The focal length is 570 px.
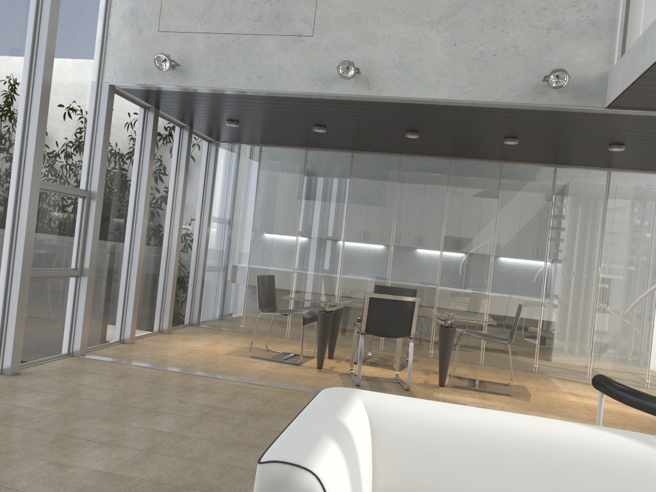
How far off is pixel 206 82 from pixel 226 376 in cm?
277

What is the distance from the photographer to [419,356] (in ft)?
25.0

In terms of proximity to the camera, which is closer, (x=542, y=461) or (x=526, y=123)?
(x=542, y=461)

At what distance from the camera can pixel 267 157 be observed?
319 inches

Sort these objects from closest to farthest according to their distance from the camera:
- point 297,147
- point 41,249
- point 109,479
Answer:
point 109,479, point 41,249, point 297,147

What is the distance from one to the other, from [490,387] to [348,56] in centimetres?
374

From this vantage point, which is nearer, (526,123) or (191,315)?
(526,123)

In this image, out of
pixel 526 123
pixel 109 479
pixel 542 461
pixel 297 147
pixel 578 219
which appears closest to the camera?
pixel 542 461

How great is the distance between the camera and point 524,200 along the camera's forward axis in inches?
292

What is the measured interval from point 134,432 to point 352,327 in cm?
445

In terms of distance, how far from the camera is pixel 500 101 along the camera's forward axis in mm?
4848

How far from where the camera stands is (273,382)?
535 cm

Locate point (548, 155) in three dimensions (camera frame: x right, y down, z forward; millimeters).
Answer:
(2631, -1084, 6791)

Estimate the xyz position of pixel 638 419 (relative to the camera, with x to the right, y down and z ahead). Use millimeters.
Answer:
(2936, 1645, 5373)

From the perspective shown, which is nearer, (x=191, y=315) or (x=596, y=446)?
(x=596, y=446)

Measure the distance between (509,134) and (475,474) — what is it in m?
4.54

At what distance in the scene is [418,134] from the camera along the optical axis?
251 inches

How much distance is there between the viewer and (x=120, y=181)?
614 centimetres

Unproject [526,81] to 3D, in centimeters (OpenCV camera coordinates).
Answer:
(168, -140, 481)

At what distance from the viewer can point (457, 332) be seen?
7536 millimetres

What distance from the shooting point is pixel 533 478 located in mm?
2063

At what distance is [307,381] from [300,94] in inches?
107

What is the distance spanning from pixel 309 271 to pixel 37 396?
14.1ft
